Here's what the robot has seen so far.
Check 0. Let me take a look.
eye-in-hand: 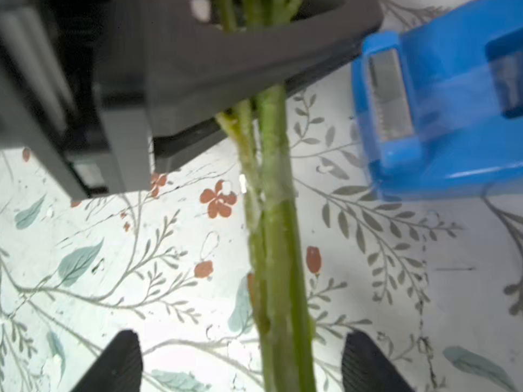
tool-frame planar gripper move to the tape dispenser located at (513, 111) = right 75 millimetres, then up 51 millimetres
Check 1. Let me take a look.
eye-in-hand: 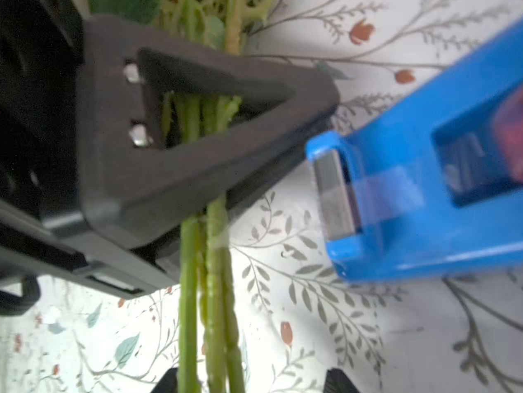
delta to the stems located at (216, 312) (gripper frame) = left 12 millimetres, then up 29 millimetres, then forward 1 millimetre
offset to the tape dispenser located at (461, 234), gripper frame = right 54 millimetres, then up 54 millimetres, then forward 3 millimetres
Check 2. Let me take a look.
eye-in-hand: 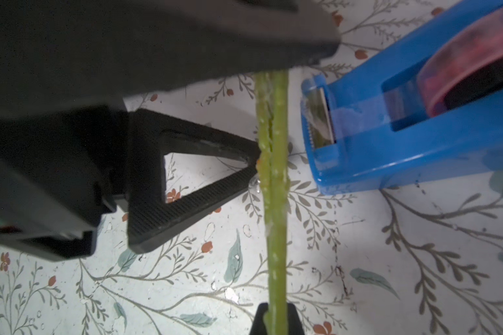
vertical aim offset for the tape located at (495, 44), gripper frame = up 96 millimetres
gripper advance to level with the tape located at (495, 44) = 21 millimetres
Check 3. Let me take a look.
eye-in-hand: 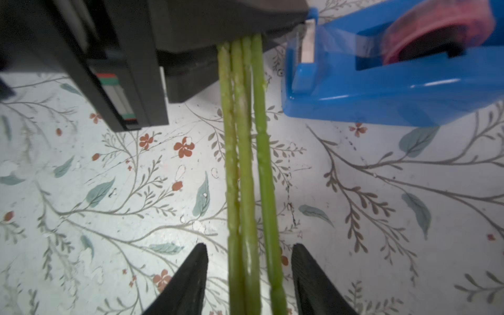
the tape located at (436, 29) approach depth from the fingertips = 30 millimetres
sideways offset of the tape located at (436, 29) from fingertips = right 81 millimetres
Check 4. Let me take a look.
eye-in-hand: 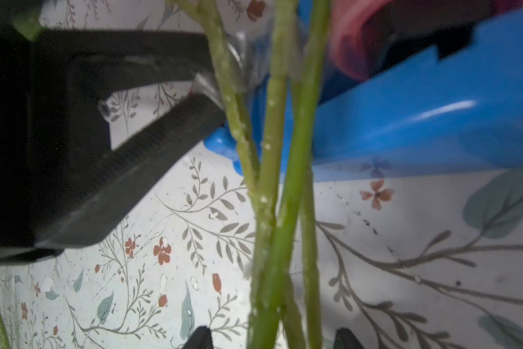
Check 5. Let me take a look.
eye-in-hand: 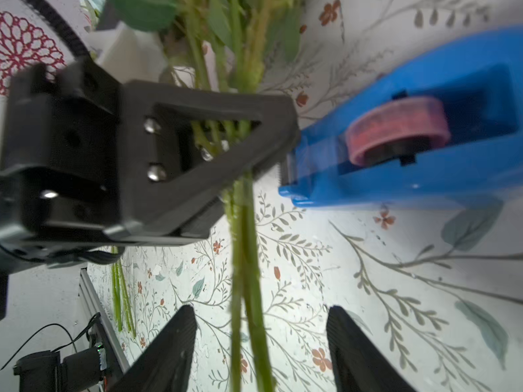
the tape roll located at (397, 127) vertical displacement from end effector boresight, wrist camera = up 70 millimetres
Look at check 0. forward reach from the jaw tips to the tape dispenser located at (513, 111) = 33 millimetres
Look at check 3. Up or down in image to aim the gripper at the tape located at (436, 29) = up
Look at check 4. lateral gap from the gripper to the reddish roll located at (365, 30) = right 19 millimetres
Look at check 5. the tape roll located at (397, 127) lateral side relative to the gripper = right
